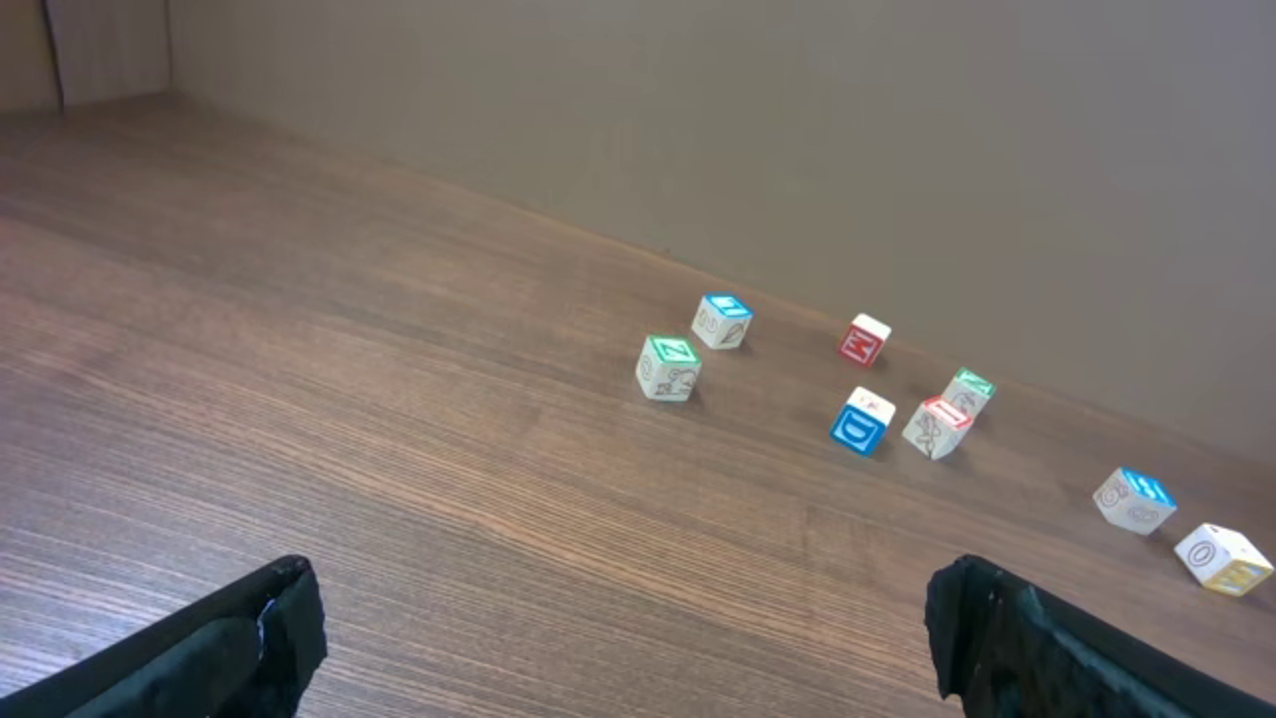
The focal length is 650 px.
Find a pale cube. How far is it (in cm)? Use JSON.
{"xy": [1137, 505], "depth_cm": 44.7}
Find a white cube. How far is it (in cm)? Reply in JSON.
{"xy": [666, 369], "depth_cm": 41.4}
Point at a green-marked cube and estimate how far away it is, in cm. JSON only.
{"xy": [967, 391], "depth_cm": 51.1}
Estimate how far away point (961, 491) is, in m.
0.44
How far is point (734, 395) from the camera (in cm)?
45.7
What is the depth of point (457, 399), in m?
0.37
